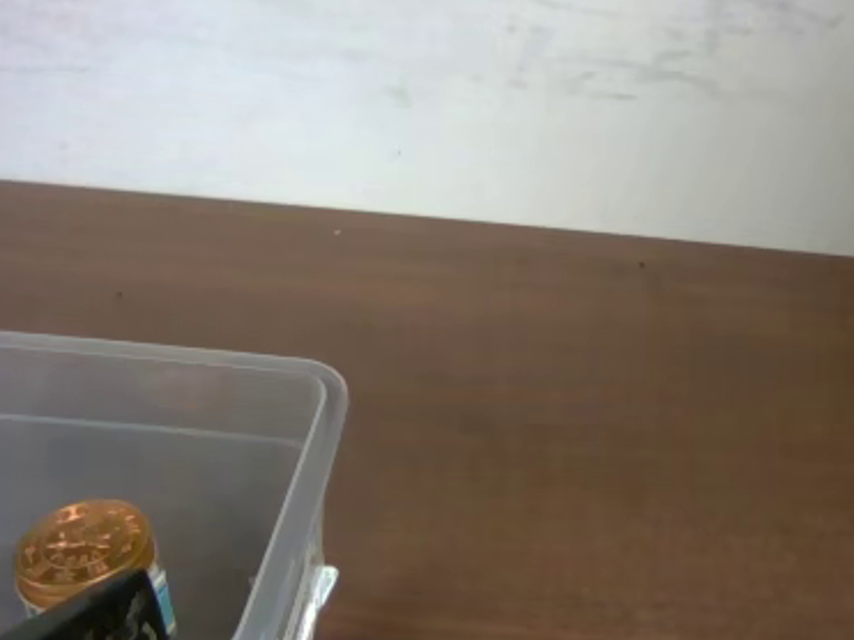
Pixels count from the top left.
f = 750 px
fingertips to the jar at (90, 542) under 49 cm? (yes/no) Yes
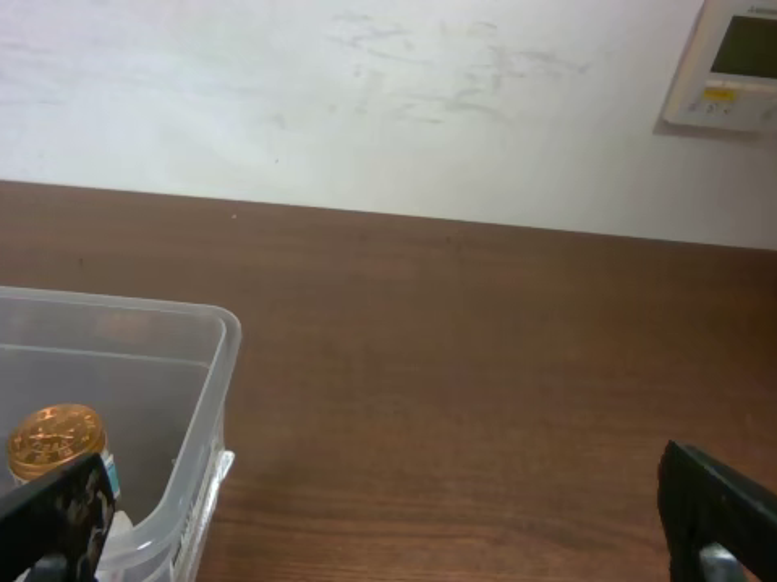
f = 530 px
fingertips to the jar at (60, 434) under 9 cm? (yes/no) No
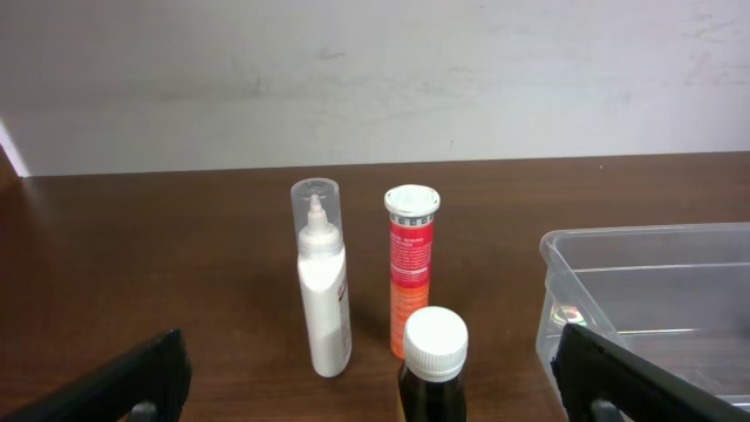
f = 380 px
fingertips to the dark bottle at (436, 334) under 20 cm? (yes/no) Yes
